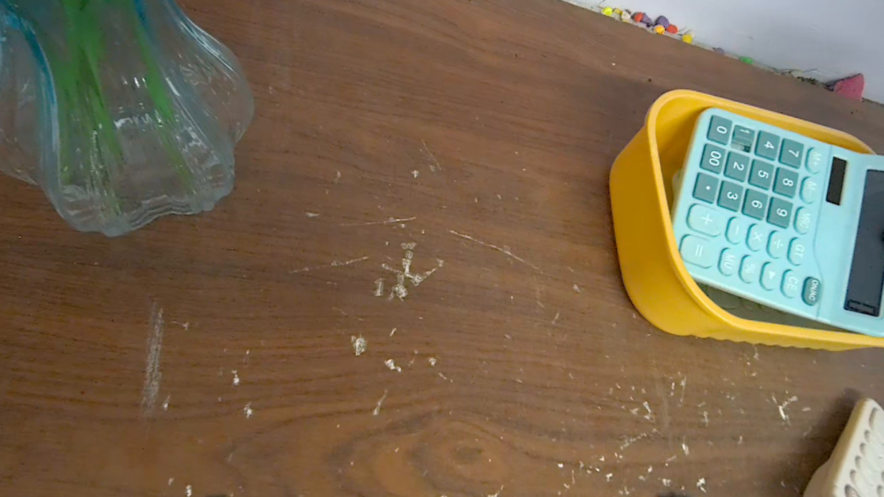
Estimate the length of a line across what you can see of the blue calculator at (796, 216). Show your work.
Actual size ≈ 11.3 cm
Endpoints: (772, 308), (817, 140)
Size in the image = √((817 - 772)² + (308 - 140)²) = 174 px
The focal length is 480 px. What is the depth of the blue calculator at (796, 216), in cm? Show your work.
Distance from the camera = focal length × actual size / size in the image = 480 × 11.3 / 174 = 31.2 cm
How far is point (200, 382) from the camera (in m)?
0.249
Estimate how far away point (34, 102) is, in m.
0.182
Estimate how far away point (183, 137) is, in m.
0.218
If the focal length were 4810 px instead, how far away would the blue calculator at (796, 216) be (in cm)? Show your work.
Distance from the camera = focal length × actual size / size in the image = 4810 × 11.3 / 174 = 312.4 cm
